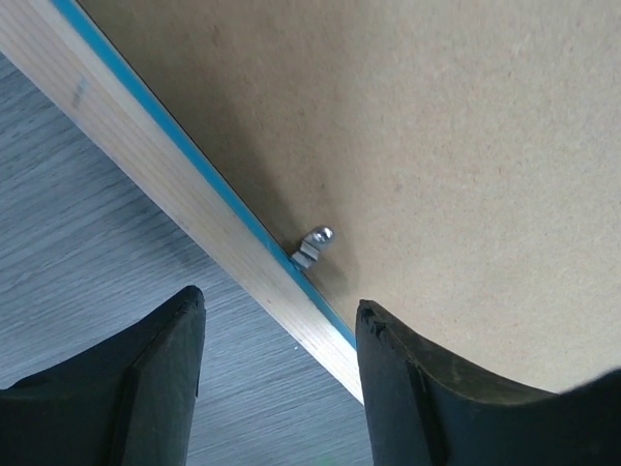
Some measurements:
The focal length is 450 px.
Operator: Robot, how far are your fingertips from the metal clip near x=318, y=238?
Robot: roughly 2.5 cm
Operator: In this image, how far are the gripper's fingertips from the brown backing board near x=492, y=134?
Robot: roughly 8.4 cm
